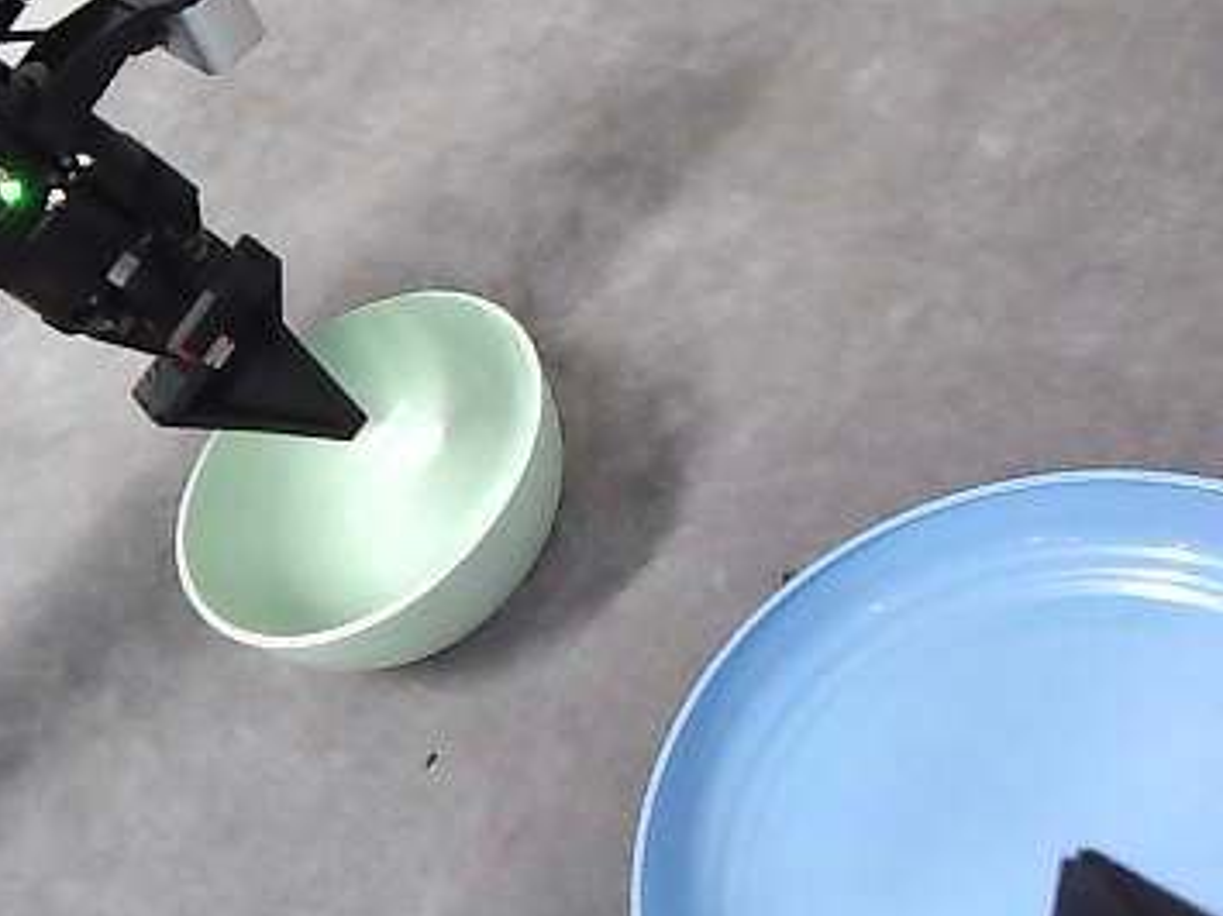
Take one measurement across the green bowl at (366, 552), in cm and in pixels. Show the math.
Actual size ~ 13.2 cm
Opposite edges: (246, 643), (527, 334)
Apparent size = sqrt((527 - 246)**2 + (643 - 334)**2) = 418 px
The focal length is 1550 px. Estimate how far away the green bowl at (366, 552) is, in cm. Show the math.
Depth = focal length * actual size / apparent size = 1550 * 13.2 / 418 = 48.9 cm
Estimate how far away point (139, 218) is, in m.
0.439
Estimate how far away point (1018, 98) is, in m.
0.497
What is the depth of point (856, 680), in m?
0.402
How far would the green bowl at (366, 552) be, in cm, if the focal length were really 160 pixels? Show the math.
Depth = focal length * actual size / apparent size = 160 * 13.2 / 418 = 5.1 cm
